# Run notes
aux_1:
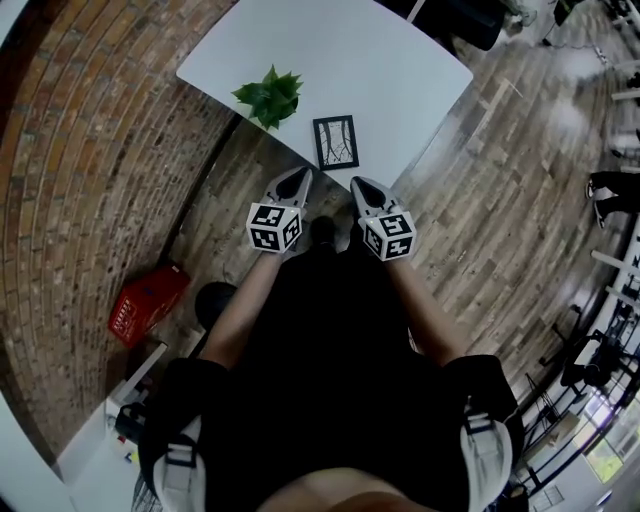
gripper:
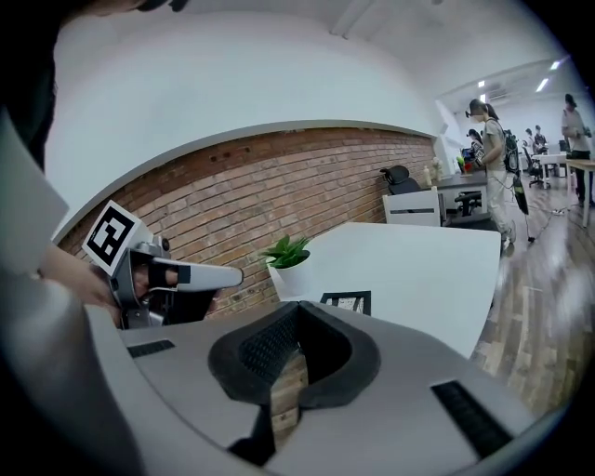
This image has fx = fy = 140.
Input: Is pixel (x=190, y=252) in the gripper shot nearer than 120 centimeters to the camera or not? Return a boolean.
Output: true
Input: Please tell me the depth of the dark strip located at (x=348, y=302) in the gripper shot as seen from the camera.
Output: approximately 28.6 centimeters
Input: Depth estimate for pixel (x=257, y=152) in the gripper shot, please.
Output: approximately 73.3 centimeters
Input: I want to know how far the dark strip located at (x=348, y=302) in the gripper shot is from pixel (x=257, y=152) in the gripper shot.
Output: approximately 83.9 centimeters
